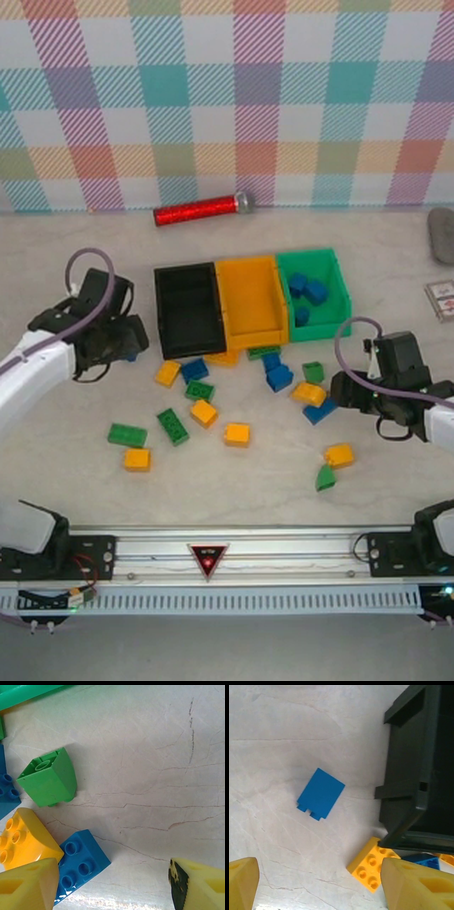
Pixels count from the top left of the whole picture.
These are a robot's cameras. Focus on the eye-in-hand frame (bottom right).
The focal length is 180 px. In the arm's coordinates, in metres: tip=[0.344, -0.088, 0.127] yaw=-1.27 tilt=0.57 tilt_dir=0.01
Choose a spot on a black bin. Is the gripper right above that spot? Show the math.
Black bin: pixel (425, 778)
Where the gripper would land: (301, 839)
Error right in the image ≈ 0.086 m
Error up in the image ≈ 0.053 m
Image right, in the arm's axes = (cos(yaw), sin(yaw)) = (cos(-1.27), sin(-1.27)) = (0.296, -0.955)
Image up, in the arm's axes = (-sin(yaw), cos(yaw)) = (0.955, 0.296)
Move = error right × image right + error up × image up = 0.086 × (0.296, -0.955) + 0.053 × (0.955, 0.296) = (0.076, -0.066) m
New position = tip + move = (0.344, -0.088) + (0.076, -0.066) = (0.420, -0.154) m
Length of the move = √(0.076² + (-0.066)²) = 0.101 m
Lined up (within 0.02 m)? 0.101 ≥ 0.02, so no
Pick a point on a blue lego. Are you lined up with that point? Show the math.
Blue lego: pixel (321, 793)
Where the gripper would land: (301, 839)
Error right in the image ≈ 0.016 m
Error up in the image ≈ 0.046 m
Image right, in the arm's axes = (cos(yaw), sin(yaw)) = (cos(-1.27), sin(-1.27)) = (0.296, -0.955)
Image up, in the arm's axes = (-sin(yaw), cos(yaw)) = (0.955, 0.296)
Move = error right × image right + error up × image up = 0.016 × (0.296, -0.955) + 0.046 × (0.955, 0.296) = (0.049, -0.002) m
New position = tip + move = (0.344, -0.088) + (0.049, -0.002) = (0.393, -0.090) m
Length of the move = √(0.049² + (-0.002)²) = 0.049 m
Lined up (within 0.02 m)? 0.049 ≥ 0.02, so no
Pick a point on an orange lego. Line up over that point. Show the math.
Orange lego: pixel (369, 866)
Where the gripper would land: (301, 839)
Error right in the image ≈ 0.068 m
Error up in the image ≈ -0.026 m
Image right, in the arm's axes = (cos(yaw), sin(yaw)) = (cos(-1.27), sin(-1.27)) = (0.296, -0.955)
Image up, in the arm's axes = (-sin(yaw), cos(yaw)) = (0.955, 0.296)
Move = error right × image right + error up × image up = 0.068 × (0.296, -0.955) + (-0.026) × (0.955, 0.296) = (-0.005, -0.073) m
New position = tip + move = (0.344, -0.088) + (-0.005, -0.073) = (0.339, -0.161) m
Length of the move = √((-0.005)² + (-0.073)²) = 0.073 m
Already lined up (within 0.02 m)? 0.073 ≥ 0.02, so no
